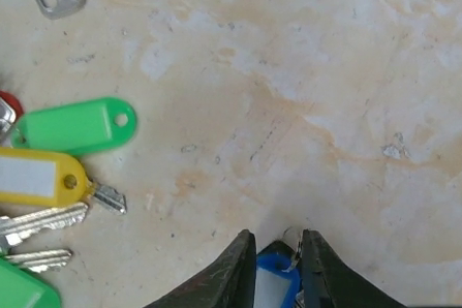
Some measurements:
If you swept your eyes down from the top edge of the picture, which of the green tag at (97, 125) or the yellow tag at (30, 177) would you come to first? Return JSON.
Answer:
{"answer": "the green tag"}
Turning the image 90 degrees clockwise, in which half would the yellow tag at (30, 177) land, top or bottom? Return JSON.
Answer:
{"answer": "top"}
